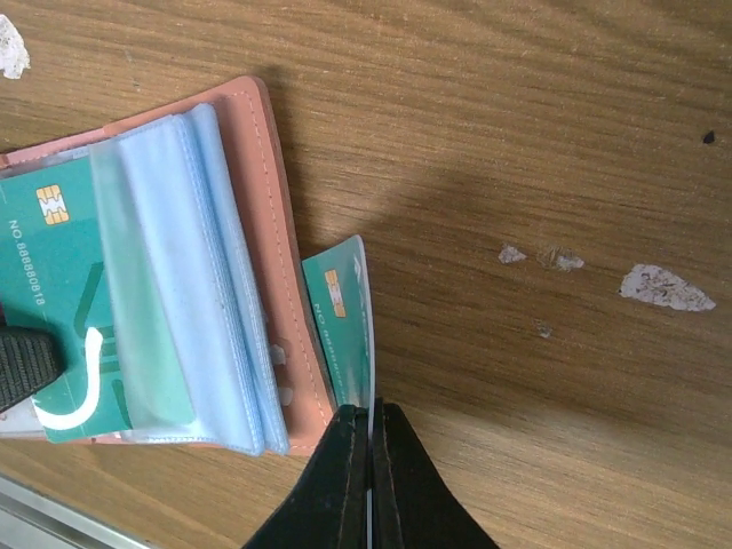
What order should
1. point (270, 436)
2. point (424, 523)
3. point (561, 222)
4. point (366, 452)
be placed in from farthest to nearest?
point (270, 436) > point (561, 222) > point (366, 452) > point (424, 523)

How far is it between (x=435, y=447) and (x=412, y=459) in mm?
62

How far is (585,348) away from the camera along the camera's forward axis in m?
0.105

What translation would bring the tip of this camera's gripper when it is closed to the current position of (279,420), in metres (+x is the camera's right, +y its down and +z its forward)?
(-0.024, 0.006, 0.025)

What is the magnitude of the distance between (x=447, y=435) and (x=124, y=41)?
14.2 centimetres

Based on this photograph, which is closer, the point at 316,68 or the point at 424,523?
the point at 424,523

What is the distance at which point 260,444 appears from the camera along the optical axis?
0.122 m

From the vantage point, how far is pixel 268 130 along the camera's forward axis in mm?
111

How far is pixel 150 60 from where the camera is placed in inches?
4.88

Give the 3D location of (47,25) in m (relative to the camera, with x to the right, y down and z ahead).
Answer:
(-0.096, -0.075, 0.133)

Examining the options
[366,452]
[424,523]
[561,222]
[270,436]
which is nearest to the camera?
[424,523]

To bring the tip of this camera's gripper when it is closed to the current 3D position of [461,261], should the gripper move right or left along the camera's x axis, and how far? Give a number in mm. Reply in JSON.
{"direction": "right", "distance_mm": 22}

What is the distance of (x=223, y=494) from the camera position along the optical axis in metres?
0.154

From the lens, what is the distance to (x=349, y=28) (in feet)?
0.345

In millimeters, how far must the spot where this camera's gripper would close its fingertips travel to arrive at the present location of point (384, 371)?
28

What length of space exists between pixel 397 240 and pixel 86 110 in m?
0.104

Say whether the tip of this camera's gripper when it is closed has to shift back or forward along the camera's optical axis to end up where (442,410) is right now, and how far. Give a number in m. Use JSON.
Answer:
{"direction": "forward", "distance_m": 0.024}

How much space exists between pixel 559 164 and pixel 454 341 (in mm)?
49

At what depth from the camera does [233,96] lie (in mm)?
112

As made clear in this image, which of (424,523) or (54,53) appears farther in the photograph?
(54,53)

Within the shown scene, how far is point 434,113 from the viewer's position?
4.07 inches

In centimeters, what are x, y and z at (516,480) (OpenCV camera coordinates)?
(3.9, 5.4, 11.8)

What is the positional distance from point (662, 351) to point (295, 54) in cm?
11.1

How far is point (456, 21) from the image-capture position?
0.098m

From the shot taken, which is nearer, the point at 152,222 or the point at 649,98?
the point at 649,98

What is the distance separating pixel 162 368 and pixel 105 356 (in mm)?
24

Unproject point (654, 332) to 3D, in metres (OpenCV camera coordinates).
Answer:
(0.064, 0.012, 0.099)
